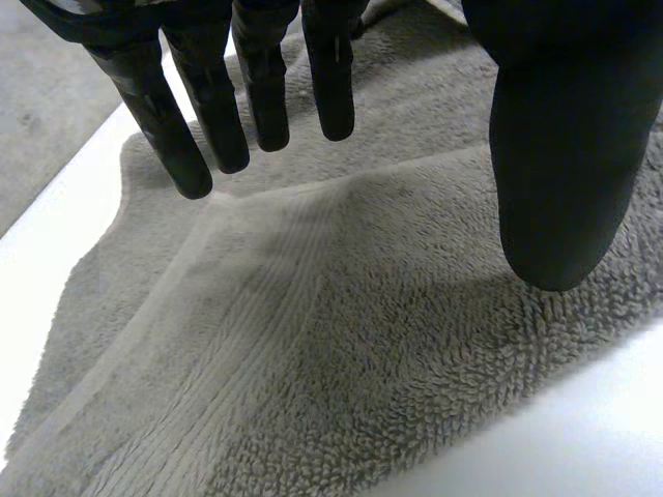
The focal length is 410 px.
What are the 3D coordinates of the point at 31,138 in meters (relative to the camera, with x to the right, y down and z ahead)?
(-0.449, -0.170, 0.601)

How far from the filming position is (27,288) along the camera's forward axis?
0.374m

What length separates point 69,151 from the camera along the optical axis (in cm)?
64.3

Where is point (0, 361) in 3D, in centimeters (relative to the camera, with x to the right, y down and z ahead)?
(-24.9, 8.3, 30.3)

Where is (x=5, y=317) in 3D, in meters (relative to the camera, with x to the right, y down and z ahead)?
(-0.288, 0.058, 0.355)

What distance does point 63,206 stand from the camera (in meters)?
0.486

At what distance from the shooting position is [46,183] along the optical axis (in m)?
0.611

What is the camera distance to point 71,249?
1.235 ft

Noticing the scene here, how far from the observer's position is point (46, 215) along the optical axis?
1.648ft

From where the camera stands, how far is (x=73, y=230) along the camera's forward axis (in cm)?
41.0

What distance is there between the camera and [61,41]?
64.8 centimetres

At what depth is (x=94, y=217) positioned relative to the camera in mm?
399
